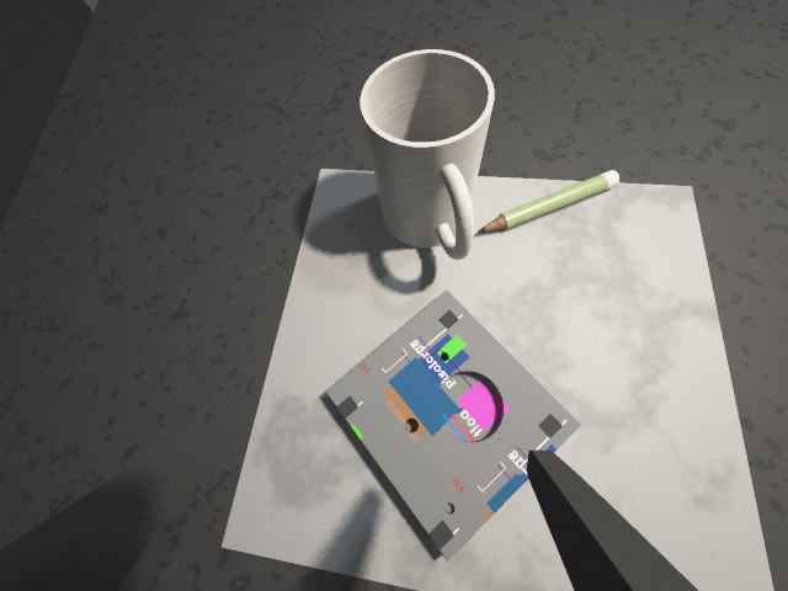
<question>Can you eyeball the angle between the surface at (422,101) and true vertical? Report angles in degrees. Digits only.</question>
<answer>0</answer>
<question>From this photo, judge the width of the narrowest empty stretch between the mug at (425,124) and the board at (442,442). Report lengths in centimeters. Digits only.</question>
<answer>2.3</answer>
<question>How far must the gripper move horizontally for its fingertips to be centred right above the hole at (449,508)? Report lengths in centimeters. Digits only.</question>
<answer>5.0</answer>
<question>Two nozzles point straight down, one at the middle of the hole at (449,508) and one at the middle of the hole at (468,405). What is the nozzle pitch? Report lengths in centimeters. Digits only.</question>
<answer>5.7</answer>
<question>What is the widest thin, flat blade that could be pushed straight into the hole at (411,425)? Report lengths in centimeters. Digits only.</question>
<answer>0.9</answer>
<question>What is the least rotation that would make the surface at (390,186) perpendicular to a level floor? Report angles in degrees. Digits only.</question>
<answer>0</answer>
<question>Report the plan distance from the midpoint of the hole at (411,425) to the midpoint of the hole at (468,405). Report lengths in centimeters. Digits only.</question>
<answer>3.8</answer>
